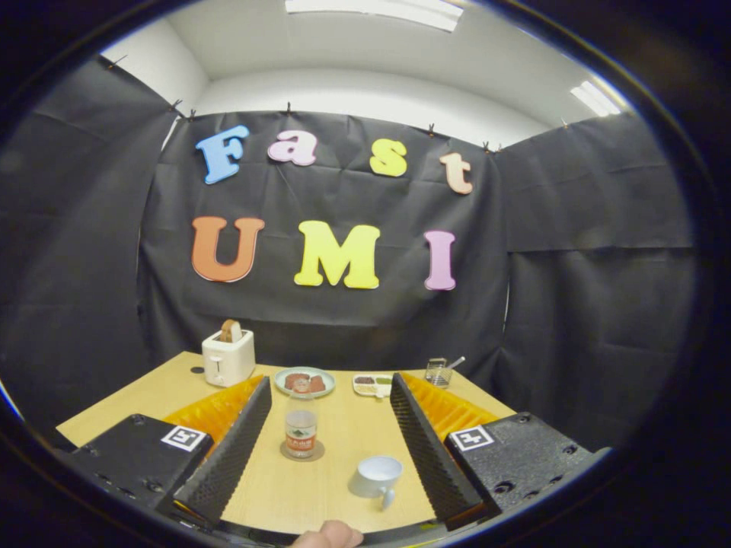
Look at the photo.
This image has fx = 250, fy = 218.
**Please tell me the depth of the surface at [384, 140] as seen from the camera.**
1.125 m

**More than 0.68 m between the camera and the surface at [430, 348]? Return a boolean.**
True

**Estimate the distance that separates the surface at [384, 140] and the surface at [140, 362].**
1.710 m

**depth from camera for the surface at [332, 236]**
1.013 m

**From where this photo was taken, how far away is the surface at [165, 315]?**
0.797 m

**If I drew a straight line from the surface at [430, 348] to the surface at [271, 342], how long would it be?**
0.697 m

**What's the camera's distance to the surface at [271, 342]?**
0.895 m

